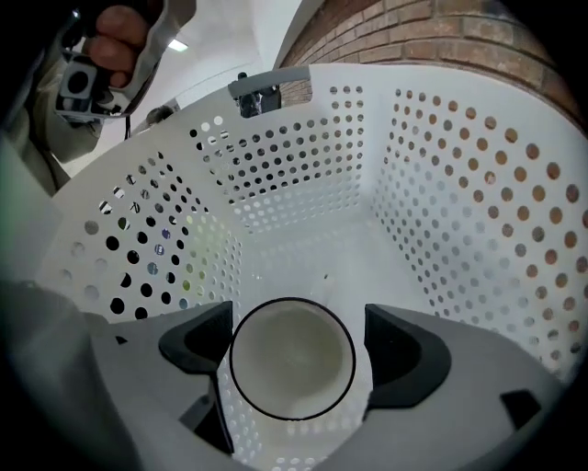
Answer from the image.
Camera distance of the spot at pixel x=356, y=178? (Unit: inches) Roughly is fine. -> 7 inches
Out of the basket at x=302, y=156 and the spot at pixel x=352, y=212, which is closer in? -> the basket at x=302, y=156
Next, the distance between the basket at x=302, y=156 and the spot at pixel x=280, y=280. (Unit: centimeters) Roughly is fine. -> 17 centimeters
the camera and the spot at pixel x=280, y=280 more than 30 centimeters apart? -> no
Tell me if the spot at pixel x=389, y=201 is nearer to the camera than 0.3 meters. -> yes
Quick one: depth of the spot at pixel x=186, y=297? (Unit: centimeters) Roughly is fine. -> 9 centimeters
